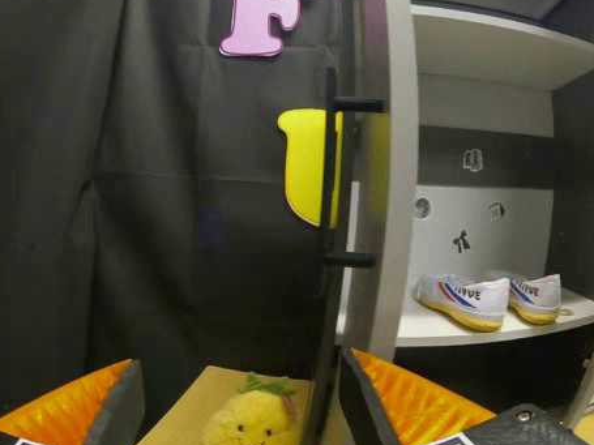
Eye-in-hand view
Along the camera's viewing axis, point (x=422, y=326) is 571 mm out.
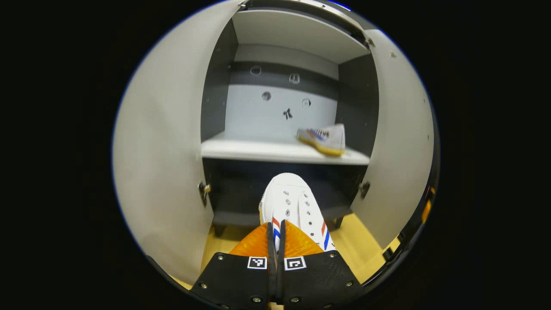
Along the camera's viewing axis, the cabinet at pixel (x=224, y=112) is 423 mm out.
